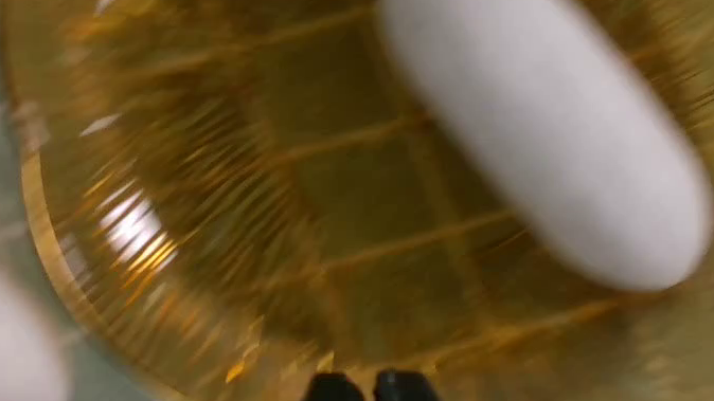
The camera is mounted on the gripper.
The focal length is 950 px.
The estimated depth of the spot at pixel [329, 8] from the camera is 12.2 in.
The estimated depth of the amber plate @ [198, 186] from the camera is 12.2 in.
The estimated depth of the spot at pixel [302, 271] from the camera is 12.4 in.
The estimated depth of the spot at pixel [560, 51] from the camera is 10.6 in.
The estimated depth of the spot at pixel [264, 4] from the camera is 12.1 in.
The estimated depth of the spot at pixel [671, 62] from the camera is 12.0 in.
